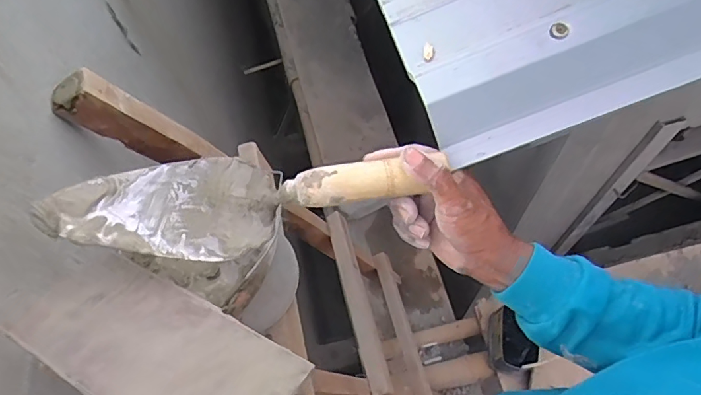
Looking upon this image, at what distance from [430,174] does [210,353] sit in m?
0.213

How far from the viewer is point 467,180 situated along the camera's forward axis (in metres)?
0.404

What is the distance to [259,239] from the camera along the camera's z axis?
41.0cm

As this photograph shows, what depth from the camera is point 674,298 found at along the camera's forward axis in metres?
0.401

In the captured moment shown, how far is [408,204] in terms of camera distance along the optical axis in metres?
0.402

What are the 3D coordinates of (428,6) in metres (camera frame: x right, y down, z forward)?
(0.073, -0.180, 0.454)

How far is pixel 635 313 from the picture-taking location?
392 millimetres

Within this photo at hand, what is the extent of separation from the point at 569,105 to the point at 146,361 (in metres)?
0.382

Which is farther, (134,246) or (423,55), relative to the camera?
(423,55)

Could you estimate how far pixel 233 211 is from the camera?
0.410 m

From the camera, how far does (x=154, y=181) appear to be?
40.4cm

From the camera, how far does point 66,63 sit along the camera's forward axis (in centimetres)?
63.7

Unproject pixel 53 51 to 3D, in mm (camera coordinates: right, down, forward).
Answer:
(-379, -186, 613)

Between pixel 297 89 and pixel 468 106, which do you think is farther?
pixel 297 89

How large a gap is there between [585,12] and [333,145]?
67.49 inches

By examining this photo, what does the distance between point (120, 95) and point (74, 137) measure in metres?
0.080

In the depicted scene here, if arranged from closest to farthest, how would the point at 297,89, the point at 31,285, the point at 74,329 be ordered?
the point at 74,329, the point at 31,285, the point at 297,89

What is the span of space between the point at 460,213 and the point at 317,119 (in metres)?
1.751

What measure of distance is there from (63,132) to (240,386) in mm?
438

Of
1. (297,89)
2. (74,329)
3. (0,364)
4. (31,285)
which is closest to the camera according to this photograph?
(74,329)

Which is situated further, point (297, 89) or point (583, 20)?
point (297, 89)

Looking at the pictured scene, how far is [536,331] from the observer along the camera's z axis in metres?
0.411

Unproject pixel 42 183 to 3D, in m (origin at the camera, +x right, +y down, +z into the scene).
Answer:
(-0.340, -0.016, 0.532)
